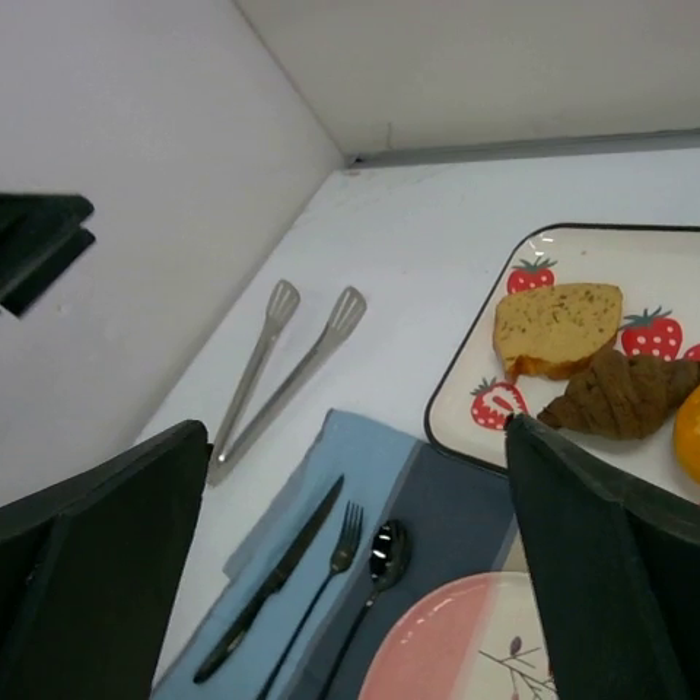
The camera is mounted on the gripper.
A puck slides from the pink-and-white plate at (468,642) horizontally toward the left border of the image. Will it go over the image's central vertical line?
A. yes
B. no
A
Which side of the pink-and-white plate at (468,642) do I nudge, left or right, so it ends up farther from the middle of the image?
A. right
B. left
B
